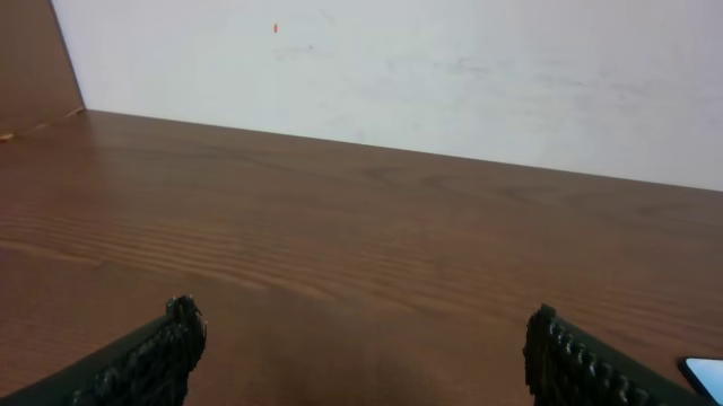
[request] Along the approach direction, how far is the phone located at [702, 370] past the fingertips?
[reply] about 13.2 cm
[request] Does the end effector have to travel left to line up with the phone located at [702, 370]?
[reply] no
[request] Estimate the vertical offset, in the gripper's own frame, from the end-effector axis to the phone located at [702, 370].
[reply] 17.5 cm down
